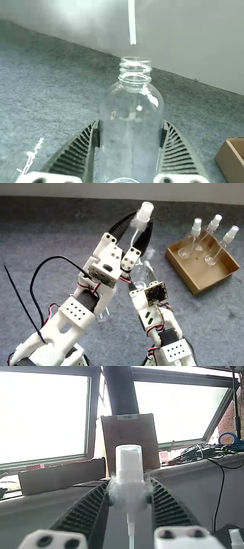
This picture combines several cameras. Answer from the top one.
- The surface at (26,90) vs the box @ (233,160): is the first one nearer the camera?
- nope
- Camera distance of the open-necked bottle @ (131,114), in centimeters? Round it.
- 13 cm
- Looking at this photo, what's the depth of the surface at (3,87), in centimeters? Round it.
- 32 cm
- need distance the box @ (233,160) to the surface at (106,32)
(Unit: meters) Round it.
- 0.41 m
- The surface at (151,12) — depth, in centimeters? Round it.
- 40 cm
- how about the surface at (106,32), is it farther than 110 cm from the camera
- nope
